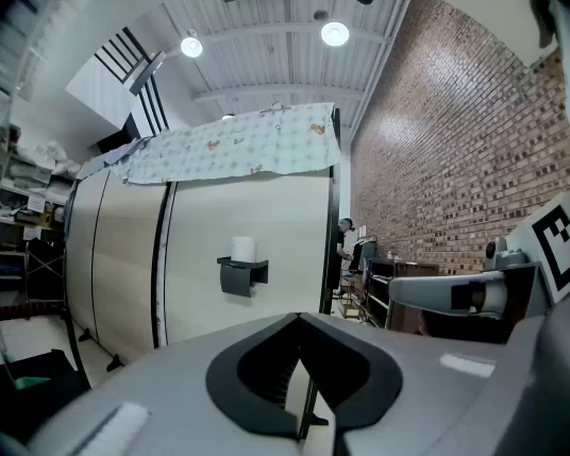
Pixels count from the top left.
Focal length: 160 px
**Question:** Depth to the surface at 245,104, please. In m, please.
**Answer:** Around 4.249 m.

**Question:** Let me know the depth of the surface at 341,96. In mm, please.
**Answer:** 3723 mm.

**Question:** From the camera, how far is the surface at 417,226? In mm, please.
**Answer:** 1897 mm or so.

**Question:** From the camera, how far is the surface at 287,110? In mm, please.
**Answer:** It's about 733 mm away.

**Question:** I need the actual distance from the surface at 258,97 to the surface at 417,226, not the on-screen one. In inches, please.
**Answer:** 199.9 in

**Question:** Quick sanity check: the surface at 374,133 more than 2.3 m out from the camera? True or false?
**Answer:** true

